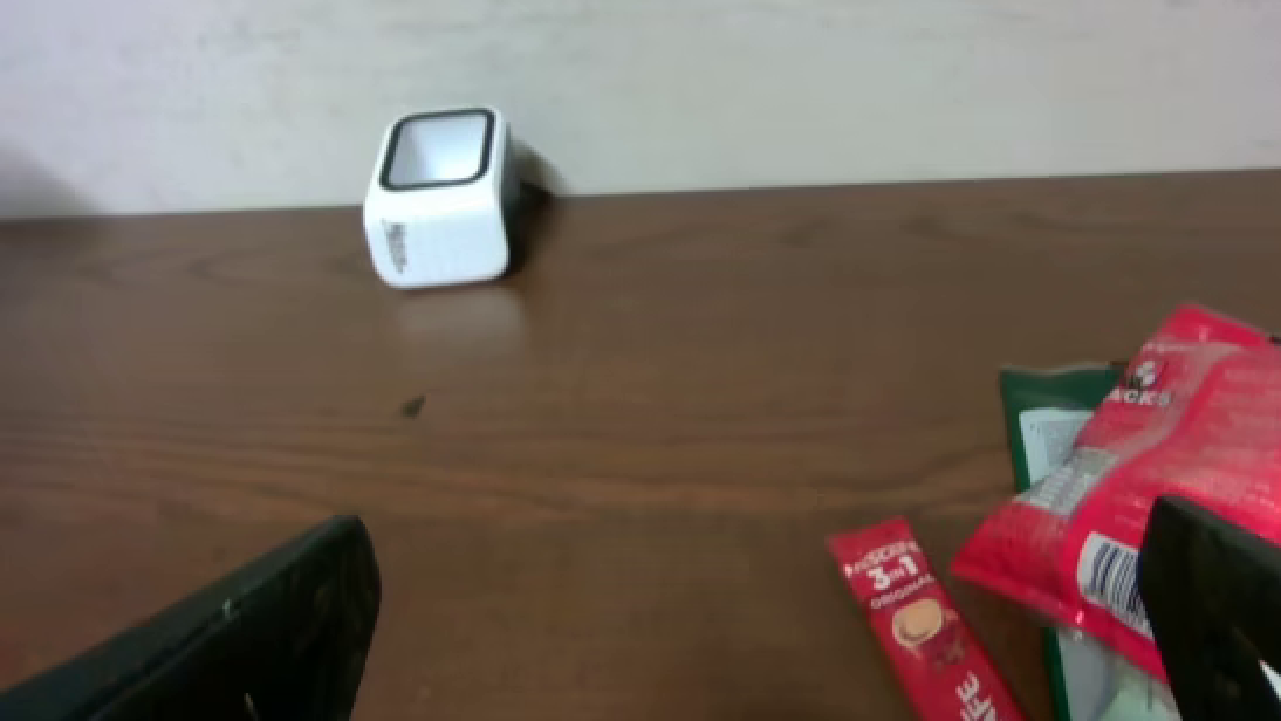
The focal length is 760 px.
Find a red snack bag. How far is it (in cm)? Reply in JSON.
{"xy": [954, 687], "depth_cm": 23.8}
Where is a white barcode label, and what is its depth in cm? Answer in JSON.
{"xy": [1111, 560], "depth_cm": 23.0}
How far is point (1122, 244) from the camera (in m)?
0.506
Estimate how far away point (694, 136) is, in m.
0.604
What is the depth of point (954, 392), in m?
0.384
